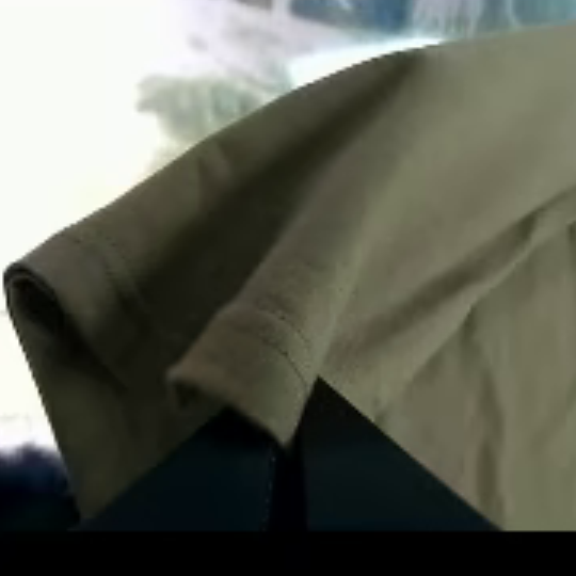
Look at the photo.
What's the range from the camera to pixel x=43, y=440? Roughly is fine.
roughly 22 cm
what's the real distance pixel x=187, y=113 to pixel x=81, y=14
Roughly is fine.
roughly 5 cm
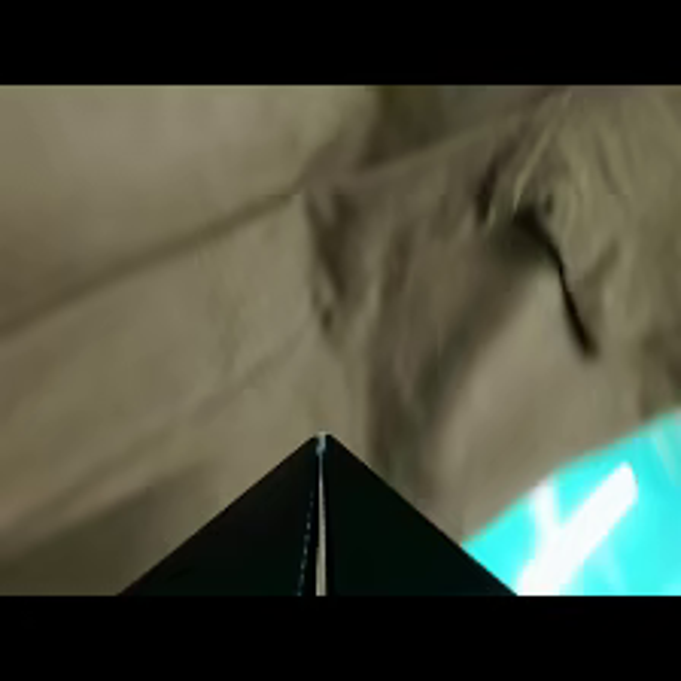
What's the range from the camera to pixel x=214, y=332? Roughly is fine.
roughly 26 cm
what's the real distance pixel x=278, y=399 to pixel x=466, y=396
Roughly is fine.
roughly 10 cm
